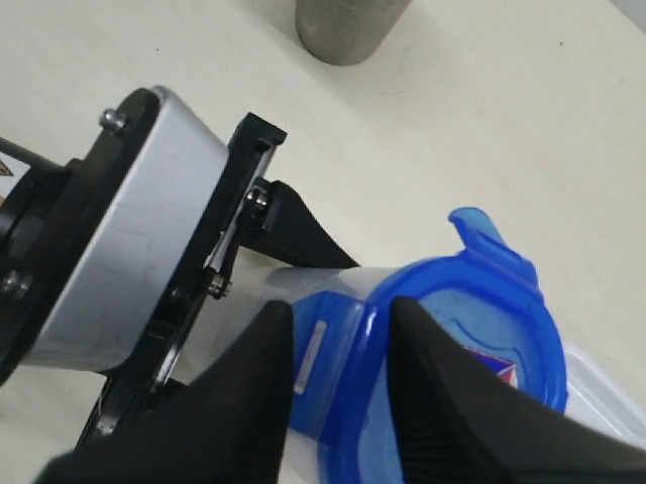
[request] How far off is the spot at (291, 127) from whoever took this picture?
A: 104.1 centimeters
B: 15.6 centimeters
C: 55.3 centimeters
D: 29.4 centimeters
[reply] D
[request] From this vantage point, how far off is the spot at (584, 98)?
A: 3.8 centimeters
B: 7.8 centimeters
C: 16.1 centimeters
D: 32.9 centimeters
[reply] D
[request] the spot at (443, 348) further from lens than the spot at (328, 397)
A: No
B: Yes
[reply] A
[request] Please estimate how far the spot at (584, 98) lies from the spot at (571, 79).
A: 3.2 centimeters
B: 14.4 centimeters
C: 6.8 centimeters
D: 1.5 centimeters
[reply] D
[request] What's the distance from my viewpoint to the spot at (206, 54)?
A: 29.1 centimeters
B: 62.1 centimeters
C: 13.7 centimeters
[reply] A
